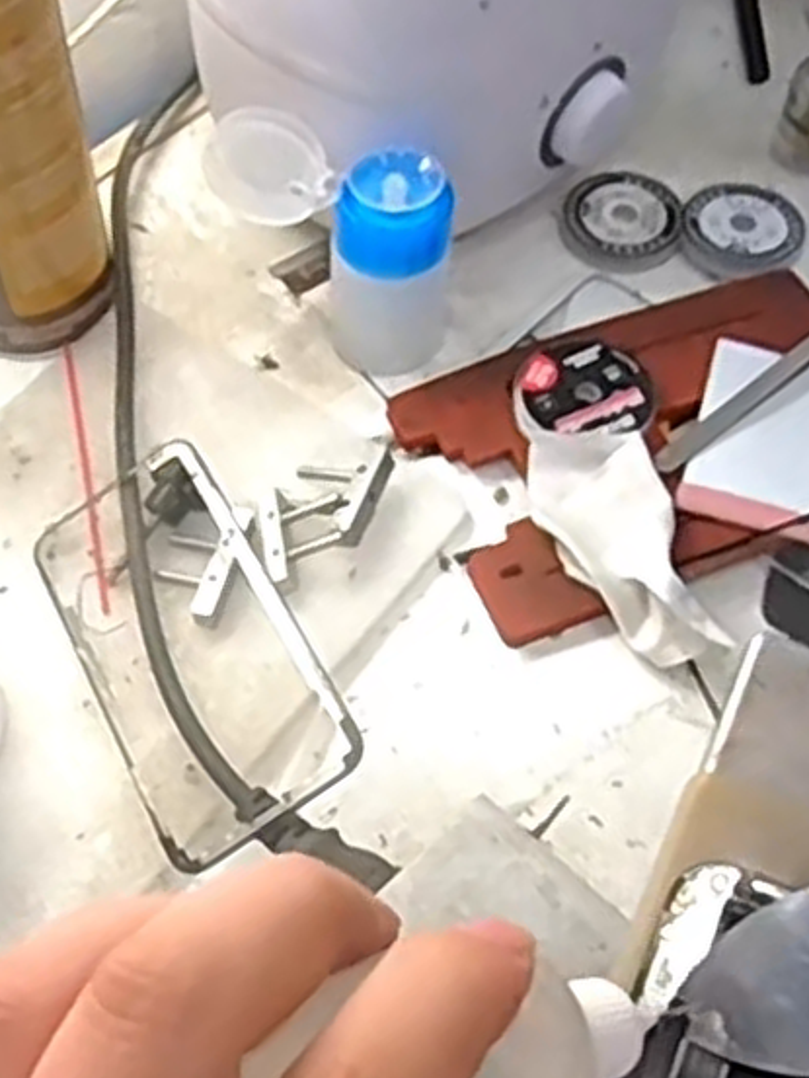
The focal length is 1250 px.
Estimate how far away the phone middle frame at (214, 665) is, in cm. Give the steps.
Edges: (97, 497), (270, 844)
Real span: about 12.5 cm
Apparent span = sqrt((270 - 97)^2 + (844 - 497)^2) = 388 px
Depth = focal length * real span / apparent span = 1250 * 12.5 / 388 = 40.3 cm
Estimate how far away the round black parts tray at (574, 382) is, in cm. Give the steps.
Edges: (511, 389), (653, 389)
Real span: about 5.1 cm
Apparent span = 653 - 511 = 142 px
Depth = focal length * real span / apparent span = 1250 * 5.1 / 142 = 44.9 cm
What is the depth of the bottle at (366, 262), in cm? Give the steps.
Edges: (236, 111), (429, 364)
Real span: about 11.7 cm
Apparent span = sqrt((429 - 236)^2 + (364 - 111)^2) = 318 px
Depth = focal length * real span / apparent span = 1250 * 11.7 / 318 = 46.0 cm
